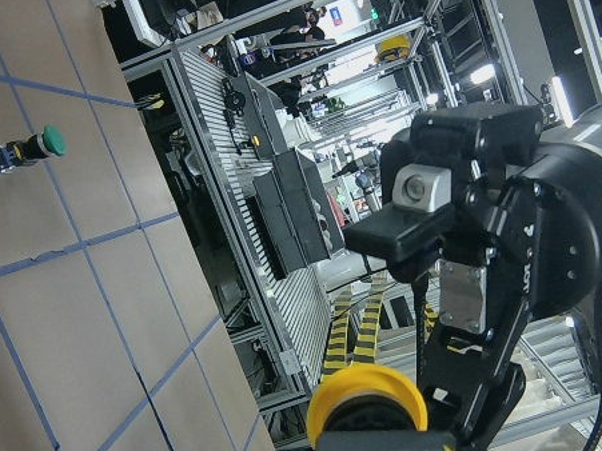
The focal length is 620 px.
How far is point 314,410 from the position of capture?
7.40 inches

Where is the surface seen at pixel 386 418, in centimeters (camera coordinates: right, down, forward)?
(2.4, 5.5, 17.4)

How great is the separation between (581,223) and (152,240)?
3.222 feet

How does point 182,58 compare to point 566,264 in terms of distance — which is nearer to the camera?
point 566,264

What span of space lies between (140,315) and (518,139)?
0.835 meters

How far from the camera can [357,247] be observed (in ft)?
0.638

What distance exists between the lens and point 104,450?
755mm

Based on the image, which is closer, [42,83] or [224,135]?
[42,83]

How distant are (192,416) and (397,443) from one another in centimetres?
95.4

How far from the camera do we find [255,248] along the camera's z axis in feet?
6.675

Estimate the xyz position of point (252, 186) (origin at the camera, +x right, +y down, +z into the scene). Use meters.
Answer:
(-0.175, -0.143, 2.296)

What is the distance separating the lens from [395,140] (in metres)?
0.321

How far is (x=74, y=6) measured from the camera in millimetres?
1222

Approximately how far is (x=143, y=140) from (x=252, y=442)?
674mm

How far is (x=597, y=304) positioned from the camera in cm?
39.5

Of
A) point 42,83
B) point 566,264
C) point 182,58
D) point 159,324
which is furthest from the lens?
point 182,58

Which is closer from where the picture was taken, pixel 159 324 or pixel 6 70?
pixel 6 70

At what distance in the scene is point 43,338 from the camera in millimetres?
722

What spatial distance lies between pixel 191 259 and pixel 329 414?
1.182m

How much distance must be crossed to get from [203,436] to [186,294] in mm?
294

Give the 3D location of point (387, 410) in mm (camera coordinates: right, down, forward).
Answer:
(25, 54, 176)

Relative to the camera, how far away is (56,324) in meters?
0.759

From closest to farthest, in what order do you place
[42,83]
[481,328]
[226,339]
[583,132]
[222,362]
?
[481,328]
[583,132]
[42,83]
[222,362]
[226,339]
